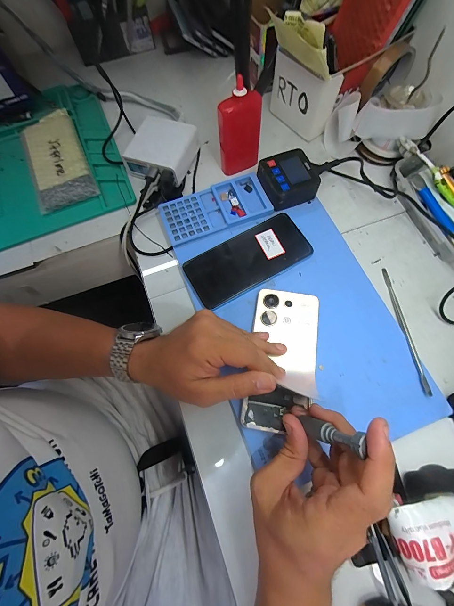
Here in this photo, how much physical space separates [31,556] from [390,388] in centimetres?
35.7

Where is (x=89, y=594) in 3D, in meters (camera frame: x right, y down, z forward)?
(-0.135, 0.286, 0.267)

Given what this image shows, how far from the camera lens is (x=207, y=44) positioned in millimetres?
502

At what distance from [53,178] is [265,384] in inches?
16.78

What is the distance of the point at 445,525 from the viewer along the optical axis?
0.238 metres

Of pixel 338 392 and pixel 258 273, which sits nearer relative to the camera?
pixel 338 392

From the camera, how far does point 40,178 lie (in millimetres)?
411

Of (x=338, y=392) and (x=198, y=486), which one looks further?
(x=198, y=486)

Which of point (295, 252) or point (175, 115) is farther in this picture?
point (175, 115)

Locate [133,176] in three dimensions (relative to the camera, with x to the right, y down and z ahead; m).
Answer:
(-0.147, -0.200, 0.428)

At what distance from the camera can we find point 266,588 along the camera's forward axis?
0.688 ft

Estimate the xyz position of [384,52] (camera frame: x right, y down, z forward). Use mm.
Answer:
(220, -350, 380)

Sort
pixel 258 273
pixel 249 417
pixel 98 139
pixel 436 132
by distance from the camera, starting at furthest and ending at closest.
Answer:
pixel 98 139
pixel 436 132
pixel 258 273
pixel 249 417

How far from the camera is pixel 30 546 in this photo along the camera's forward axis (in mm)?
201

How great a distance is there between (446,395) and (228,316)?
0.263 m

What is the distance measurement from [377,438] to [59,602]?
0.842 ft

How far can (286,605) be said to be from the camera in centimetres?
20.1

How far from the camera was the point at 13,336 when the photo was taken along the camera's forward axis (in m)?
0.314

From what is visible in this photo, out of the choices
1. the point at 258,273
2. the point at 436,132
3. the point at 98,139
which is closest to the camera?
the point at 258,273

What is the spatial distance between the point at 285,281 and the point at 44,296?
0.400 metres

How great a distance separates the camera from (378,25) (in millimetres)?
361

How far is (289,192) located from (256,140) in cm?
9.5

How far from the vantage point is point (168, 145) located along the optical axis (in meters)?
0.397
